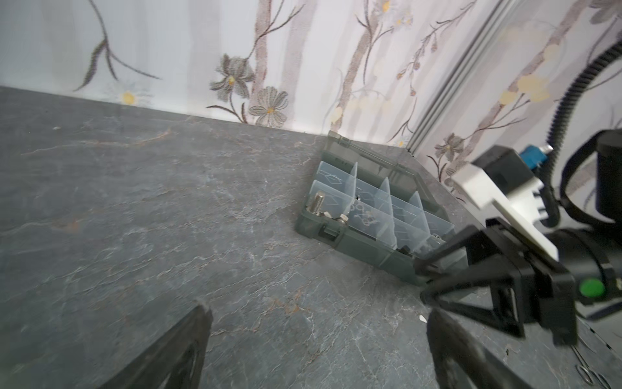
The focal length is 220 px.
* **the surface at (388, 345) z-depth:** 26.5 centimetres.
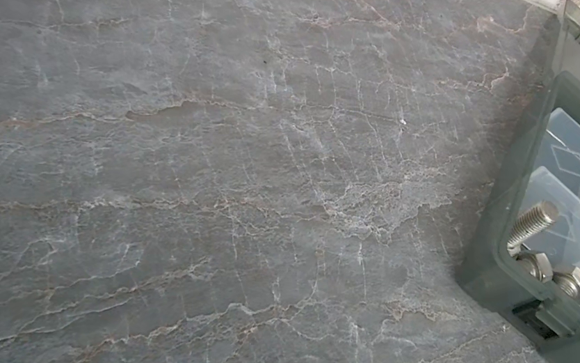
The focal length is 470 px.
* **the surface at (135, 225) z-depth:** 22.7 centimetres.
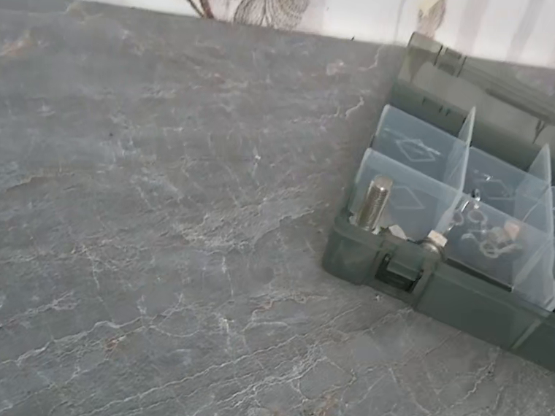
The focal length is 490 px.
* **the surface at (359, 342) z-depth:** 28.9 centimetres.
